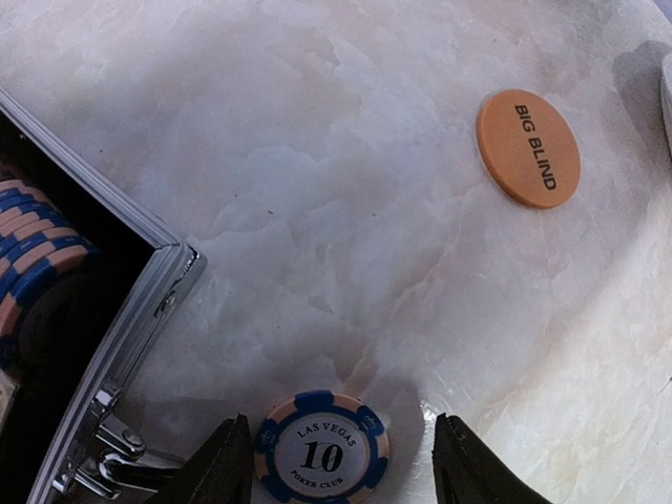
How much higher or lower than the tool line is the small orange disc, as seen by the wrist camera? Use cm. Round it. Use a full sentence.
Measured in the wrist cam image, the small orange disc's vertical distance from the end effector's aim line is 7 cm up.
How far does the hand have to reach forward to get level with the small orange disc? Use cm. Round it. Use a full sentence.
The along-axis distance from the fingertips to the small orange disc works out to 6 cm.
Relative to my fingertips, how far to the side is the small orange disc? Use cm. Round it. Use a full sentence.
With respect to the gripper tips, the lateral displacement of the small orange disc is 7 cm to the right.
